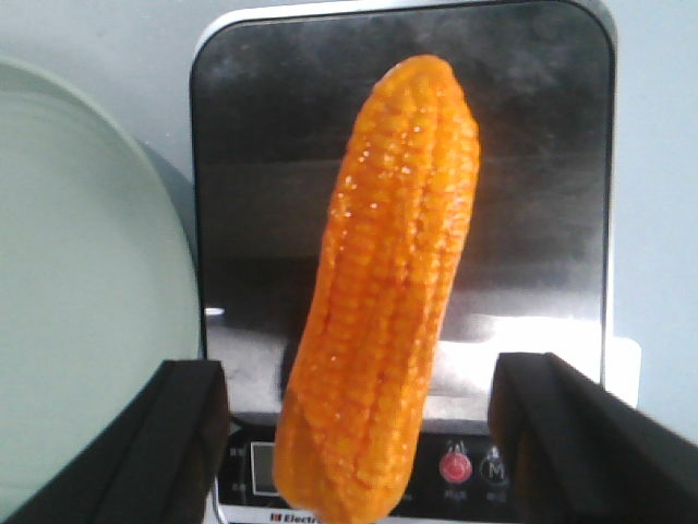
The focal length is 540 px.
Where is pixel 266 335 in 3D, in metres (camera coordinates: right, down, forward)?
(-0.028, 0.030, 0.189)

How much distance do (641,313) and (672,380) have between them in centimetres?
2.8

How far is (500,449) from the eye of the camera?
0.360ft

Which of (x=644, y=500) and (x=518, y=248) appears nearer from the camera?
(x=644, y=500)

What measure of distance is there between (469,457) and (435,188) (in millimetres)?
108

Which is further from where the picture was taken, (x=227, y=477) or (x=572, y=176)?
(x=227, y=477)

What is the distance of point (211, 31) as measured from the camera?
0.597ft

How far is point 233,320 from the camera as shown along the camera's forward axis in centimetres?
19.0

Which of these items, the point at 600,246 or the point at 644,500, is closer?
the point at 644,500

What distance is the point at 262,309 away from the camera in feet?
0.617

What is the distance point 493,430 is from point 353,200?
0.221 ft

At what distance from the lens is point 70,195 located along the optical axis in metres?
0.227

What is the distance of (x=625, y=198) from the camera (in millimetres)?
203

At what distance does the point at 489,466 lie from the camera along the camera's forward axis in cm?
19.5

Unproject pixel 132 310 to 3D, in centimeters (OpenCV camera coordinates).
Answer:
(-9.0, 2.6, 22.8)

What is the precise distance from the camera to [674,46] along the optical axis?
0.644 feet

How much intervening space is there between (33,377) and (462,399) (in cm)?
18.5

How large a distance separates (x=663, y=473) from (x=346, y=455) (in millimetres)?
91

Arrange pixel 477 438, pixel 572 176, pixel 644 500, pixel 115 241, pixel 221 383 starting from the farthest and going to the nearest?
pixel 115 241 → pixel 477 438 → pixel 572 176 → pixel 221 383 → pixel 644 500

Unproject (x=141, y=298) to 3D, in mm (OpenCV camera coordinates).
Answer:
(-86, 21, 227)

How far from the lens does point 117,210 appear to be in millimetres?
224

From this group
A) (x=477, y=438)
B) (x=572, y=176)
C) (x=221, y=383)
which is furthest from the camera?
(x=477, y=438)

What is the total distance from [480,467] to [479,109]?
12.6cm
